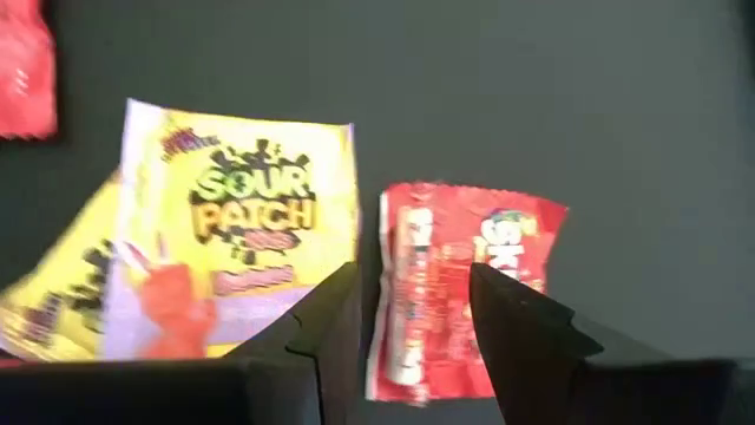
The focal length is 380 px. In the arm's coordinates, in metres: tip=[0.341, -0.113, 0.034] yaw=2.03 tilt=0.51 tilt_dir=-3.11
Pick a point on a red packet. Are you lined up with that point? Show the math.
Red packet: pixel (452, 226)
Going straight down, the gripper lands at: (394, 274)
Error right in the picture: about 0.022 m
Error up in the picture: about 0.017 m
Picture right, in the arm's axes = (cos(yaw), sin(yaw)) = (cos(2.03), sin(2.03)) = (-0.443, 0.896)
Picture up, in the arm's axes = (-sin(yaw), cos(yaw)) = (-0.896, -0.443)
Move = error right * picture right + error up * picture up = 0.022 * (-0.443, 0.896) + 0.017 * (-0.896, -0.443) = (-0.025, 0.012) m
Target = tip + move = (0.341, -0.113) + (-0.025, 0.012) = (0.316, -0.101) m
Distance to move = sqrt((-0.025)^2 + 0.012^2) = 0.028 m
Lined up (within 0.02 m)? 0.028 >= 0.02, so no
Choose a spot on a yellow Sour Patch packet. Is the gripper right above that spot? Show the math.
Yellow Sour Patch packet: pixel (237, 231)
Going straight down, the gripper lands at: (394, 274)
Error right in the picture: about -0.052 m
Error up in the picture: about 0.014 m
Picture right, in the arm's axes = (cos(yaw), sin(yaw)) = (cos(2.03), sin(2.03)) = (-0.443, 0.896)
Picture up, in the arm's axes = (-sin(yaw), cos(yaw)) = (-0.896, -0.443)
Move = error right * picture right + error up * picture up = -0.052 * (-0.443, 0.896) + 0.014 * (-0.896, -0.443) = (0.010, -0.053) m
Target = tip + move = (0.341, -0.113) + (0.010, -0.053) = (0.351, -0.166) m
Distance to move = sqrt(0.010^2 + (-0.053)^2) = 0.054 m
Lined up (within 0.02 m)? 0.054 >= 0.02, so no
